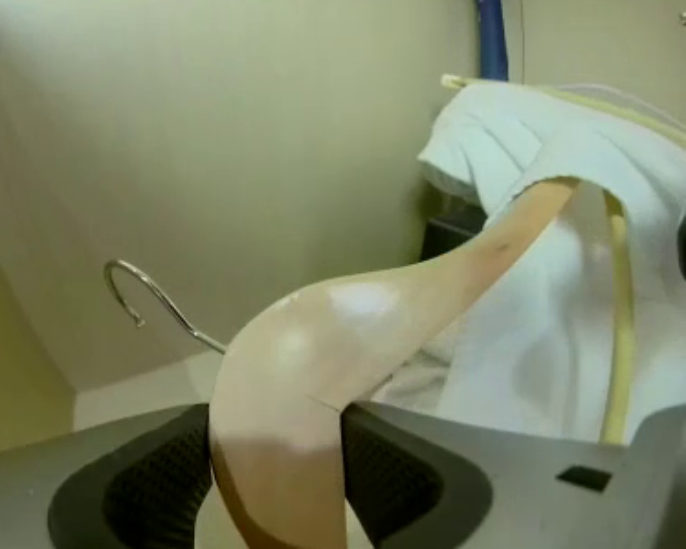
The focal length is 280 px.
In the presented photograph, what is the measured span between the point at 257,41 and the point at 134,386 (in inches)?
18.99

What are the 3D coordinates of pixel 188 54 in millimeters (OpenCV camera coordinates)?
(-147, -232, 208)

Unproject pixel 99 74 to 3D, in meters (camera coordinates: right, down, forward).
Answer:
(-0.218, -0.195, 0.160)

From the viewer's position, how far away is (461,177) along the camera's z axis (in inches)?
11.54

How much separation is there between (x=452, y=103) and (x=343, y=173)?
181 mm

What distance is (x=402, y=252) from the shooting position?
62.0 centimetres

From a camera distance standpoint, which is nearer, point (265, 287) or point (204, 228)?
point (204, 228)

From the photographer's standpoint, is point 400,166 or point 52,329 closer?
point 52,329

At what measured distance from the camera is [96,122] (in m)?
0.177

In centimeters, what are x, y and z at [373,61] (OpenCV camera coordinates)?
(6.1, -31.8, 36.5)

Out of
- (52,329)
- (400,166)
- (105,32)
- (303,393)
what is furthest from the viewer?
(400,166)

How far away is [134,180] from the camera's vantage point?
22.9 cm

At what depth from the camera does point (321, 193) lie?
16.06 inches

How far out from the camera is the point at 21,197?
5.88 inches

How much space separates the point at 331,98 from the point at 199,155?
0.658 ft

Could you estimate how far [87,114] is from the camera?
0.168 m

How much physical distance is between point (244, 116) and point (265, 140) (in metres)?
0.039

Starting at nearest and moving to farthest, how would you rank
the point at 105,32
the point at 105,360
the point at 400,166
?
the point at 105,32 → the point at 105,360 → the point at 400,166

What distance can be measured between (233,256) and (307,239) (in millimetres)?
122

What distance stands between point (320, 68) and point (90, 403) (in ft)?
1.823

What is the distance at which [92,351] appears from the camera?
0.861 ft

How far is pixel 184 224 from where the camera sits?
11.34 inches

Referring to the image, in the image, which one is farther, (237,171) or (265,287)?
(265,287)
